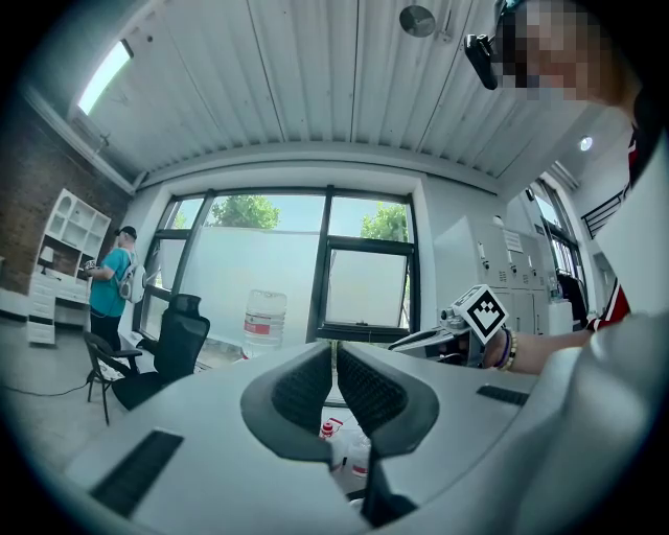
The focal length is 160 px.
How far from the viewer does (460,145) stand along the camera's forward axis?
125.7 centimetres

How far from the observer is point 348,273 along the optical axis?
167.1 cm

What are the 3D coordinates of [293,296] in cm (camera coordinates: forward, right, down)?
(156.2, -42.1, 30.8)

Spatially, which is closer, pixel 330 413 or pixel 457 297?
pixel 457 297

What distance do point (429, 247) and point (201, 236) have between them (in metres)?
2.73

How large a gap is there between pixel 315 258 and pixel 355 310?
696 mm

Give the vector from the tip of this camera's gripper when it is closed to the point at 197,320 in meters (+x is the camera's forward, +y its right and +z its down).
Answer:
(0.872, -1.096, 0.377)

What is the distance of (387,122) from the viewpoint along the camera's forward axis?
125.0cm

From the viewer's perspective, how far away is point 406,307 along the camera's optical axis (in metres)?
1.60

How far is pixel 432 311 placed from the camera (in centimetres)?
118.3

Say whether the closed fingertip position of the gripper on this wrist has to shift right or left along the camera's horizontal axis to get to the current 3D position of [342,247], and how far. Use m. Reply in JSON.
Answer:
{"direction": "right", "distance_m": 0.073}

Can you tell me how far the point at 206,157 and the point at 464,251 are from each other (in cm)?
305.8

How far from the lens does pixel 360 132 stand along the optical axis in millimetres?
1400

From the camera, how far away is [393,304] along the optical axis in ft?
5.30

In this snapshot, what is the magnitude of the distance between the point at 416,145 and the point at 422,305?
176.1cm

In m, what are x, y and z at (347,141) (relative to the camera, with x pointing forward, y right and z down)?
(1.517, 0.148, -1.417)

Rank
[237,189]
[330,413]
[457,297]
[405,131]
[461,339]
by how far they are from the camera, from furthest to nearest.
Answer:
[237,189], [405,131], [330,413], [457,297], [461,339]

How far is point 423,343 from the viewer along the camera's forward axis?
0.694 feet

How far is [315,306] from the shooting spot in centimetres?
139.0

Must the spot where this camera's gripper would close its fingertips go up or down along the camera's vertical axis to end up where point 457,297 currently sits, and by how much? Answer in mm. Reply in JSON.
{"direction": "down", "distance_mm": 159}

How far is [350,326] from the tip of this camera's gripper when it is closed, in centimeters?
144.7

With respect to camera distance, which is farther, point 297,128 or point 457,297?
point 297,128

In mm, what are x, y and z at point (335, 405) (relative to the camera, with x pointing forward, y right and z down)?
(1172, 4, 1289)

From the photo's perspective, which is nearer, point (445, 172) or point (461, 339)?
point (461, 339)

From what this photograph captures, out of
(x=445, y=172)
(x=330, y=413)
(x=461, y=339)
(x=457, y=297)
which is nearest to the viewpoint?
(x=461, y=339)

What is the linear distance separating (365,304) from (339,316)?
0.30 metres

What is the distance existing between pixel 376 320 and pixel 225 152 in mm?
2795
